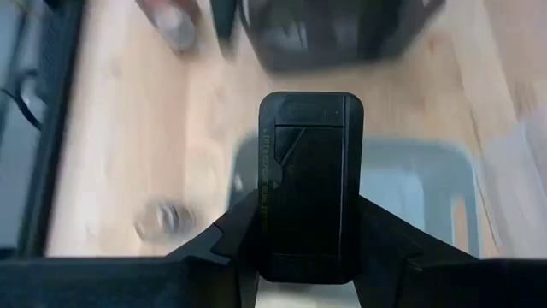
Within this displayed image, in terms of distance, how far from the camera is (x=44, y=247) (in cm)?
30.9

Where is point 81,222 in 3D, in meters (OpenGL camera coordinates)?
(-0.223, -0.076, -0.315)

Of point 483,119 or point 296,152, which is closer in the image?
point 296,152

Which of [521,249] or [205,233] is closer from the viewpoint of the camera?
[205,233]

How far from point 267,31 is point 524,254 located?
1.105 ft

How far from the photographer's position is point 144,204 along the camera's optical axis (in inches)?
12.38

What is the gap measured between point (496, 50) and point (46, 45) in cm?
57.2

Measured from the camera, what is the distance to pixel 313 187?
8.1 centimetres

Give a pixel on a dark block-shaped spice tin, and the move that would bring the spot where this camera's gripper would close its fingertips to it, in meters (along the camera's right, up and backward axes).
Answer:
(311, 184), offset (0.000, 0.011, 0.029)

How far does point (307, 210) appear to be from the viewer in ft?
0.264

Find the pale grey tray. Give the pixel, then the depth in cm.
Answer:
[426, 175], 28.7 cm

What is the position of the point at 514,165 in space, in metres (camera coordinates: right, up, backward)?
(0.252, -0.009, -0.289)

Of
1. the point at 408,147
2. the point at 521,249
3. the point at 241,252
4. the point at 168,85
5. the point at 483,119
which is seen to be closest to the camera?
the point at 241,252

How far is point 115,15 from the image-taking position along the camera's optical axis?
0.389 meters

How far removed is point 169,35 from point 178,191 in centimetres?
18.1

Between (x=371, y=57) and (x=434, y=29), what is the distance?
9.8 cm

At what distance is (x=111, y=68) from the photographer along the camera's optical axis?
36.7cm

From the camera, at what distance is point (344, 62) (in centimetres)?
32.2

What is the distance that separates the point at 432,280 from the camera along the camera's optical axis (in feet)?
0.165
